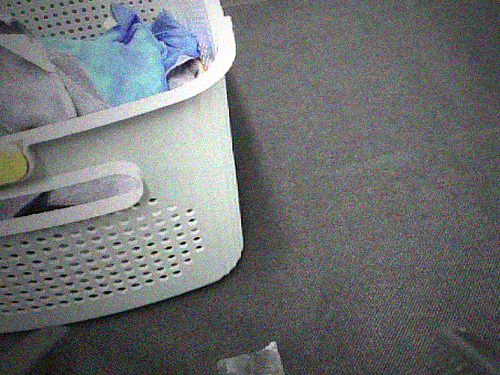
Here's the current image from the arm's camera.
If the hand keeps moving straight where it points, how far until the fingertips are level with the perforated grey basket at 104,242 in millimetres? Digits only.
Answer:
216
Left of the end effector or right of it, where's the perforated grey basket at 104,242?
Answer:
left
